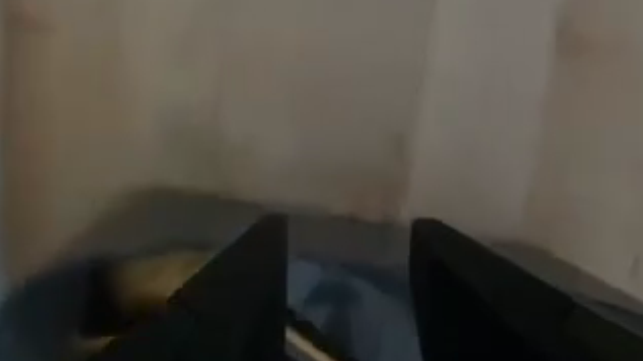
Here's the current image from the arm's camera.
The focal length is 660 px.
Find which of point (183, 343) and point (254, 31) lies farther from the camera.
point (254, 31)
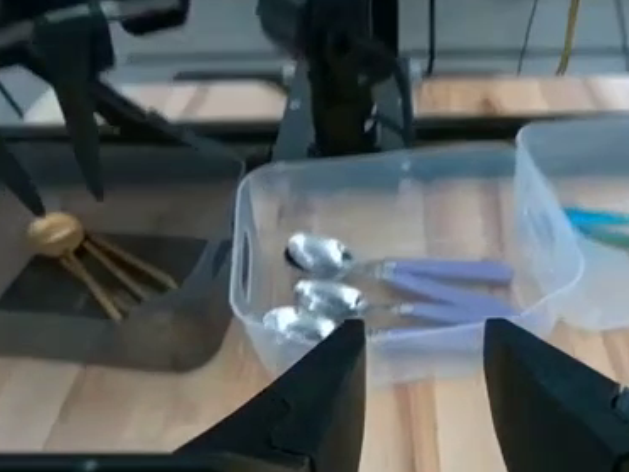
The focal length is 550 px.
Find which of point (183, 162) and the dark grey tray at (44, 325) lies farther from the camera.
point (183, 162)
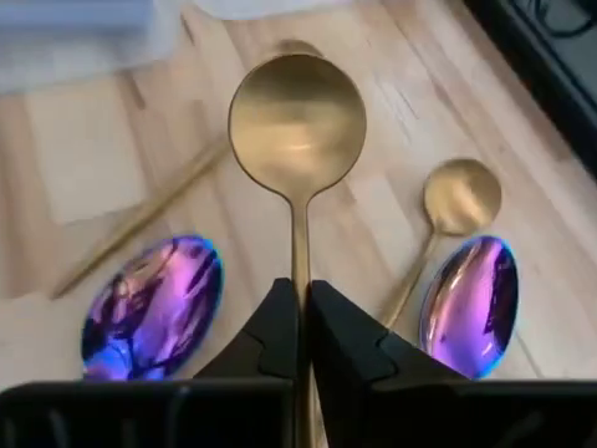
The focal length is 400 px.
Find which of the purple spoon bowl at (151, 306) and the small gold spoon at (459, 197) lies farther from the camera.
the small gold spoon
